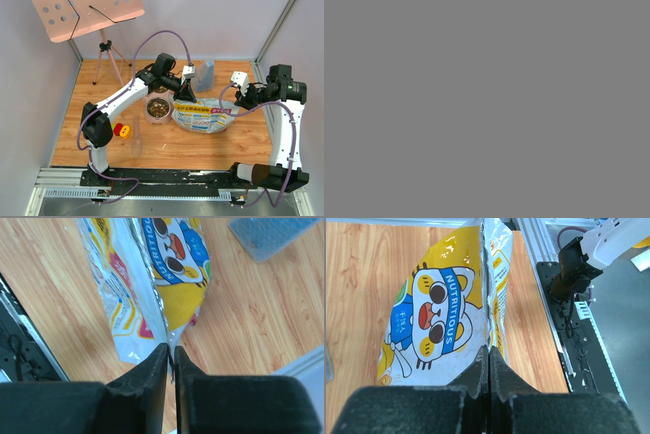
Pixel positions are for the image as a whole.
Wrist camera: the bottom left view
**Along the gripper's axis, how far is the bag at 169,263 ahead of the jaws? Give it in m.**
0.113

